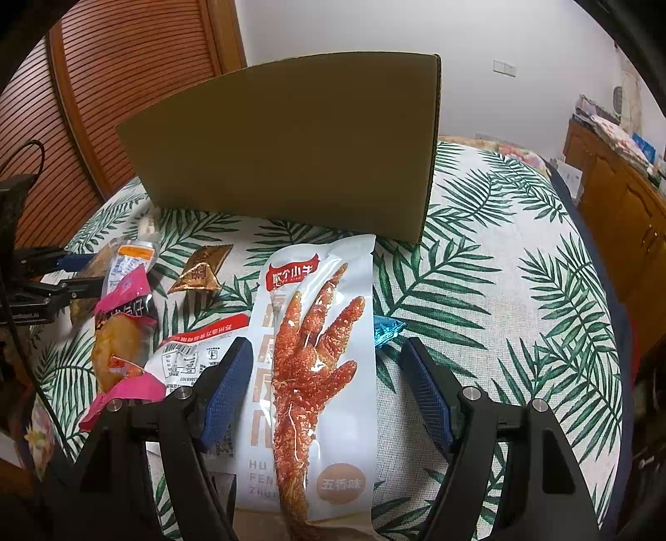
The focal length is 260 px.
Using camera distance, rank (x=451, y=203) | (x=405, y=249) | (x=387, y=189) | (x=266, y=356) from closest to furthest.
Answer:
(x=266, y=356) < (x=387, y=189) < (x=405, y=249) < (x=451, y=203)

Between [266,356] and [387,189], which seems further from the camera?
[387,189]

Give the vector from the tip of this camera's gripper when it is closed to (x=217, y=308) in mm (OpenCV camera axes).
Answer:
(-71, -16, 25)

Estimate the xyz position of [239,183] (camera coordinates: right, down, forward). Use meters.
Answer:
(-0.069, -0.073, 0.185)

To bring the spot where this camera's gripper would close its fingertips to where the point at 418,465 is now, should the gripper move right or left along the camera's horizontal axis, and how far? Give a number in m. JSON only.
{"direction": "right", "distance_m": 0.040}

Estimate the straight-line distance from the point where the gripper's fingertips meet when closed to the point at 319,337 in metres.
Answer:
0.02

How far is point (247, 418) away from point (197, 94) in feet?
0.64

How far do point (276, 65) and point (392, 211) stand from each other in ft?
0.37

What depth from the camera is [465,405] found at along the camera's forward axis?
2.55 inches

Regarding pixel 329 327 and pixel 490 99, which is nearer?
pixel 329 327

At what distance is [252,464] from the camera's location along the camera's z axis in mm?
89

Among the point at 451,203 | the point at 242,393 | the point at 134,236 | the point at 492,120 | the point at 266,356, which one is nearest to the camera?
the point at 242,393

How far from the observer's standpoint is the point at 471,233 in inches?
6.83

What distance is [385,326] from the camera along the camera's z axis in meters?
0.12

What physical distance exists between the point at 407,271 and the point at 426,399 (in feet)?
0.30

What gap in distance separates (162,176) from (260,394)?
235 millimetres

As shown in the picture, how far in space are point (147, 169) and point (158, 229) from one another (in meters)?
0.07

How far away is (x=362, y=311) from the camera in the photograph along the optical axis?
11.5 centimetres

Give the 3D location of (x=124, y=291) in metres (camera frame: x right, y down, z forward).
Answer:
(-0.140, 0.010, 0.138)

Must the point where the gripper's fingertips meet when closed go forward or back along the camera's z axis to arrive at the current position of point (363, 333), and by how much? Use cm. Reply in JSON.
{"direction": "back", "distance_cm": 2.1}

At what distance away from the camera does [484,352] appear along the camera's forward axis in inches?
4.49

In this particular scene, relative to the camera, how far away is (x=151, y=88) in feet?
1.88

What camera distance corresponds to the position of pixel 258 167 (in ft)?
0.55

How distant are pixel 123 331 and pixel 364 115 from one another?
0.18 meters

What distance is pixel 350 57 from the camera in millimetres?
88

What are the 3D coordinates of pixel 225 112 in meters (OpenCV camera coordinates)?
(-0.066, -0.107, 0.134)

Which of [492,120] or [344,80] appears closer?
[344,80]
